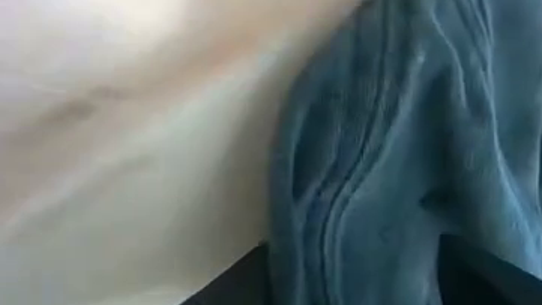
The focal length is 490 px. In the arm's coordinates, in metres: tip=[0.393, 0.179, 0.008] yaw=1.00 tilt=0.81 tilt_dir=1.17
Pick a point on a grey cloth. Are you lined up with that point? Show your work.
Grey cloth: at (421, 211)
Where the gripper would land if it went straight down: (370, 261)
Offset right in the image ≈ 0.017 m
Offset up in the image ≈ 0.009 m
Image right, in the arm's axes = (cos(yaw), sin(yaw)) = (cos(1.00), sin(1.00)) = (0.540, 0.841)
Image up, in the arm's axes = (-sin(yaw), cos(yaw)) = (-0.841, 0.540)
Move = offset right · image right + offset up · image up = 0.017 · (0.540, 0.841) + 0.009 · (-0.841, 0.540) = (0.002, 0.019) m
Goal = tip + move = (0.393, 0.179) + (0.002, 0.019) = (0.395, 0.198) m
Distance to move = √(0.002² + 0.019²) = 0.019 m
Lined up (within 0.02 m)? 0.019 < 0.02, so yes
